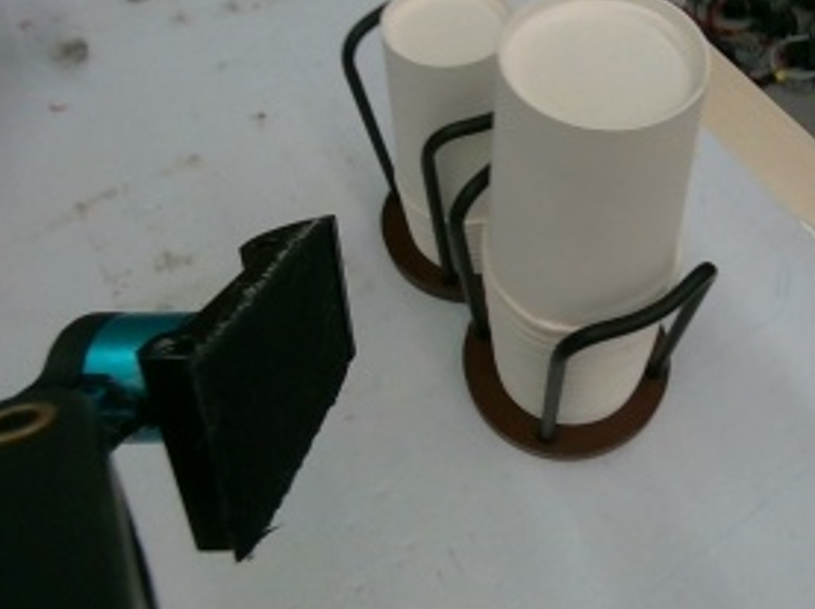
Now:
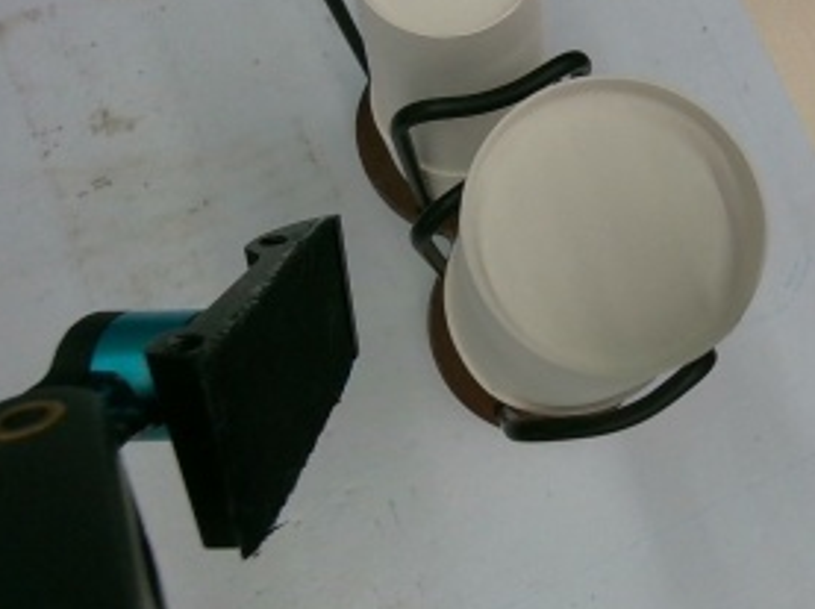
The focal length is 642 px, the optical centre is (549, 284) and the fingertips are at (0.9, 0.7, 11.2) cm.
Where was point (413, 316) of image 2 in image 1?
[449, 374]
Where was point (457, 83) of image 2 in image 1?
[466, 110]
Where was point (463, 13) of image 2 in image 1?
[466, 51]
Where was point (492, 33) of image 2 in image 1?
[490, 63]
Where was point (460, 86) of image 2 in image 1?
[468, 112]
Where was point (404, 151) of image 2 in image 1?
[429, 179]
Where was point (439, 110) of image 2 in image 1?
[455, 131]
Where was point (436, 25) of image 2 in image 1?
[448, 59]
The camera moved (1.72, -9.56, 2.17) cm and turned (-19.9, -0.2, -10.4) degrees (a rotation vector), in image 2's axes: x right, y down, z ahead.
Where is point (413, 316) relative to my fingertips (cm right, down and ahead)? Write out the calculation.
Same point in image 1: (449, 374)
Lens distortion: small
With the camera's turn undone = (449, 374) rotated by (19.9, 0.2, 10.4) degrees = (455, 130)
Disparity in y = 130 - 316 = -186 px
Pixels from centre = 130 - 284 = -154 px
Depth = (focal length · move down - pixels from centre · move ahead) / disparity = (642 · (-9.56) - (-154) · 2.17) / (-186) = (-6137.52 - (-334.18)) / (-186) = -5803.34 / (-186) = 31.2 cm
Right of the camera = (x - centre x) · depth / focal length = (413 - 549) · 31.2 / 642 = -6.6 cm
Down from the camera = (y - centre y) · depth / focal length = (316 - 284) · 31.2 / 642 = 1.6 cm
Offset = (right, down, depth) - fingertips = (-6.6, 1.6, 31.2) - (0.9, 0.7, 11.2) = (-7.5, 0.9, 20.0) cm
Between the fingers? no
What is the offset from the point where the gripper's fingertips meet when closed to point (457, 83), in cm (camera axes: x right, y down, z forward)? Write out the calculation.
Same point in image 1: (466, 110)
Lens distortion: small
With the camera's turn undone = (466, 110) rotated by (19.9, 0.2, 10.4) degrees = (515, -181)
Disparity in y = -181 - 83 = -264 px
Pixels from centre = -181 - 284 = -465 px
Depth = (focal length · move down - pixels from centre · move ahead) / disparity = (642 · (-9.56) - (-465) · 2.17) / (-264) = (-6137.52 - (-1009.05)) / (-264) = -5128.47 / (-264) = 19.4 cm
Right of the camera = (x - centre x) · depth / focal length = (457 - 549) · 19.4 / 642 = -2.8 cm
Down from the camera = (y - centre y) · depth / focal length = (83 - 284) · 19.4 / 642 = -6.1 cm
Offset = (right, down, depth) - fingertips = (-2.8, -6.1, 19.4) - (0.9, 0.7, 11.2) = (-3.7, -6.8, 8.2) cm
Between the fingers? no
